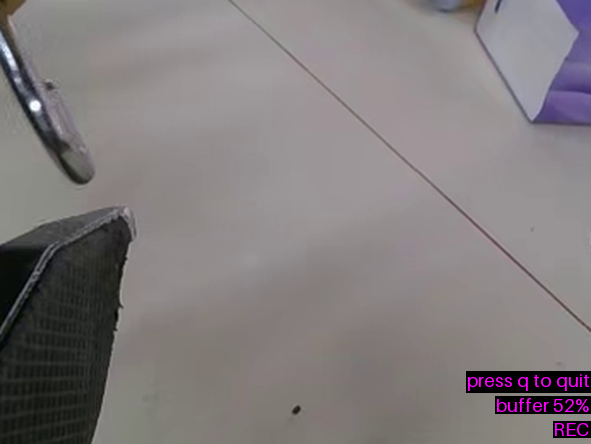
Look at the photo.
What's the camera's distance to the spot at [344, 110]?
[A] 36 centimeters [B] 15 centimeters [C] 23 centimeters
A
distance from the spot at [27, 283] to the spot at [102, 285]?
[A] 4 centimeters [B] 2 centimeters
B
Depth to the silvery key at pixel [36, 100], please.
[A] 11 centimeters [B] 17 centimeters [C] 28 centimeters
A
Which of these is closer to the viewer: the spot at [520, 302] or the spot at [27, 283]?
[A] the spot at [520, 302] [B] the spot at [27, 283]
B
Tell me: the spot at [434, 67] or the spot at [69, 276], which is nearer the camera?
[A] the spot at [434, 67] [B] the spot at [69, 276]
B
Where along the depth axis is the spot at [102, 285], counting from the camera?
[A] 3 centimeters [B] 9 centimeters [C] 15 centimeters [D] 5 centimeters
B
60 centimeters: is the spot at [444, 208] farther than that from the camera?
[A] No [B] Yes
A
